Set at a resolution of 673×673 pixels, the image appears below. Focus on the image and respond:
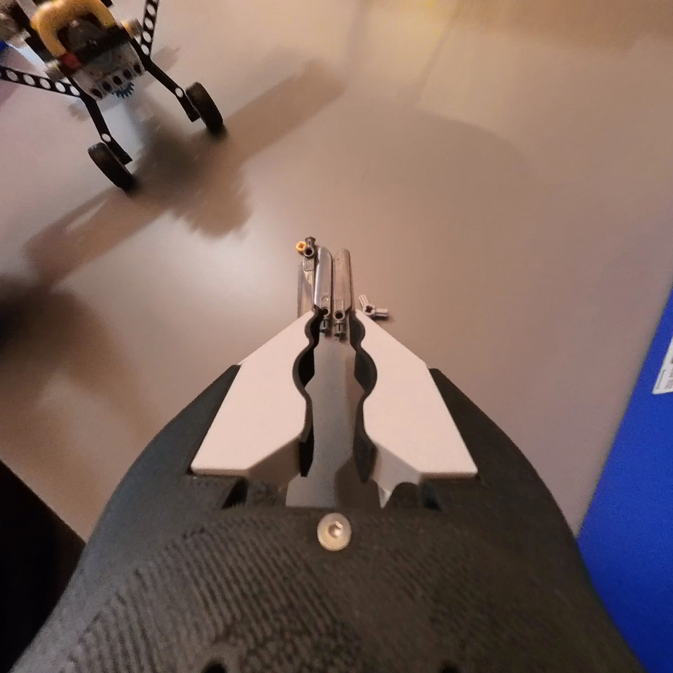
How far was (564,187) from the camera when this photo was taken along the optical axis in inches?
7.36

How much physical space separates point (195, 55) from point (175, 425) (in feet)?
1.276

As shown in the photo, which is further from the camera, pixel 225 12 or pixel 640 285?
pixel 225 12

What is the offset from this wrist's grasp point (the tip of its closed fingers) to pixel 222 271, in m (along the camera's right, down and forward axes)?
(-0.083, -0.032, 0.051)

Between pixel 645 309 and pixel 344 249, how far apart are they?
0.176 meters

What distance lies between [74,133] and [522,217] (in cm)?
40.6

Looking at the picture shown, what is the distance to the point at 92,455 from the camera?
175mm

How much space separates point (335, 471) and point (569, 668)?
125 mm

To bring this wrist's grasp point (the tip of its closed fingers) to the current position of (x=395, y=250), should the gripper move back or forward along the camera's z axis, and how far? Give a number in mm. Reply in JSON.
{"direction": "forward", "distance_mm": 37}

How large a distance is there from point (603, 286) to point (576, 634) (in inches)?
7.41

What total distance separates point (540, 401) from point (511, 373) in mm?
19

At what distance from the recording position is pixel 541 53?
8.85 inches

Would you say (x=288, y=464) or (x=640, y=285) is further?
(x=640, y=285)

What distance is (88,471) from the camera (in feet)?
0.564

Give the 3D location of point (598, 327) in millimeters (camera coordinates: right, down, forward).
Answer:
(146, -5, 158)

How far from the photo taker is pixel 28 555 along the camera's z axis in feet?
0.588

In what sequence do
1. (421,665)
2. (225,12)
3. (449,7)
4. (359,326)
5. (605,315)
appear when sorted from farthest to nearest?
(225,12) → (449,7) → (605,315) → (359,326) → (421,665)

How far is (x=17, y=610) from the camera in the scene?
174 mm

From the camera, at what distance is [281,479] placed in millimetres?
71

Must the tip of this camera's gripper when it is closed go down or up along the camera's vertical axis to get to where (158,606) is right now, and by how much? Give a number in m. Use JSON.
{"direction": "down", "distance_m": 0.054}

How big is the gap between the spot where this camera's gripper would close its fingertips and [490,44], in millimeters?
276

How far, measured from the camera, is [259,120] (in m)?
0.246

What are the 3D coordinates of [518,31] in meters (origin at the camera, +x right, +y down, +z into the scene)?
(0.152, -0.254, 0.236)

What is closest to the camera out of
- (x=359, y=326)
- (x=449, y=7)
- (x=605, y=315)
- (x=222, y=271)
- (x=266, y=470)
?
(x=266, y=470)

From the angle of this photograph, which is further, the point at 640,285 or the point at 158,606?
the point at 640,285

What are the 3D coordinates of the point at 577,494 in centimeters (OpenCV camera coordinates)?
(11.6, 7.6, 13.6)

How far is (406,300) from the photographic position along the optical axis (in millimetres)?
178
